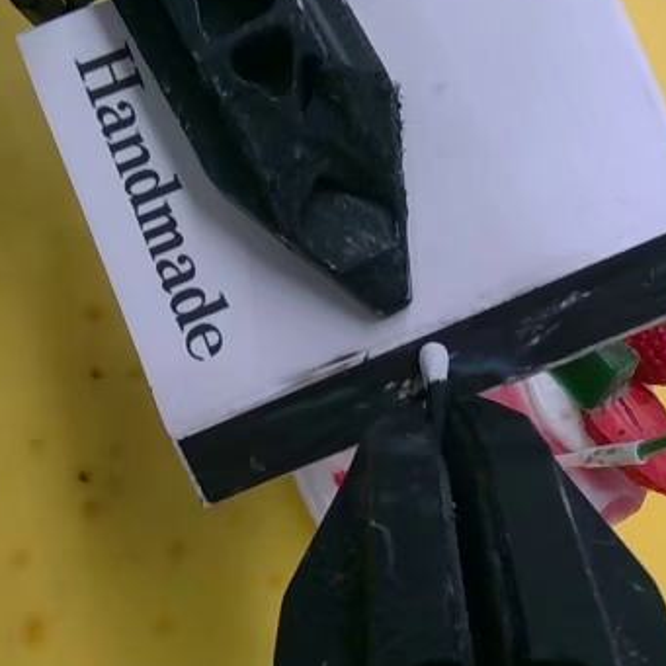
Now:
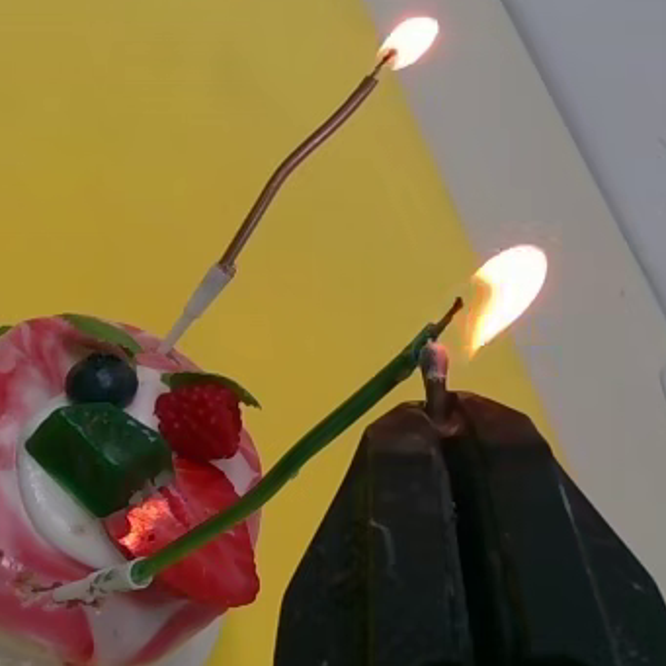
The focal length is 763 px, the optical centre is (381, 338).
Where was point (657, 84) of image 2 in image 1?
out of view
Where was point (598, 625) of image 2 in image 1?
on the gripper
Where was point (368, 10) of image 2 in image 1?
out of view
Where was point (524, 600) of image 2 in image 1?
on the gripper
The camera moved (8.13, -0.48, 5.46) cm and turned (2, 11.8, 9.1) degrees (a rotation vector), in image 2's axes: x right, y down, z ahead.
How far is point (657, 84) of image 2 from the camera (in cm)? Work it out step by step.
Match in image 1: out of view, so can't triangulate
Estimated depth ~ 69.4 cm
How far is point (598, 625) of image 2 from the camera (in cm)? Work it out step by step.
Match in image 1: it moves with the camera, so can't triangulate
Estimated depth ~ 6.2 cm
